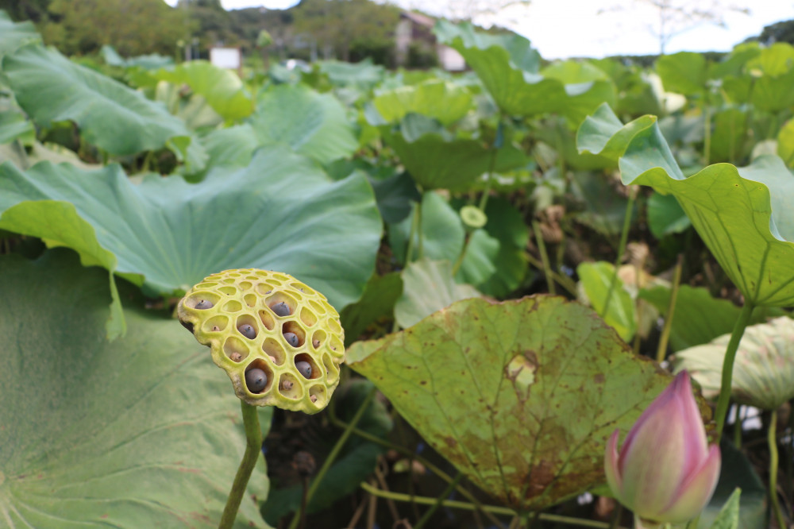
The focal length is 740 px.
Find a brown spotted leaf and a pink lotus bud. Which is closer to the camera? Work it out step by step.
Brown spotted leaf: pixel (514, 391), depth: about 69.2 cm
Pink lotus bud: pixel (665, 460), depth: about 43.1 cm
Depths: 43.1 < 69.2
Closer: pink lotus bud
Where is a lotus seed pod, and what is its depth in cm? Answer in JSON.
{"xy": [267, 337], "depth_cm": 46.2}
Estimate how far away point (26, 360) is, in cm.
69.4
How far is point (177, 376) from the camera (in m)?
0.719
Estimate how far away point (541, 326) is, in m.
0.688
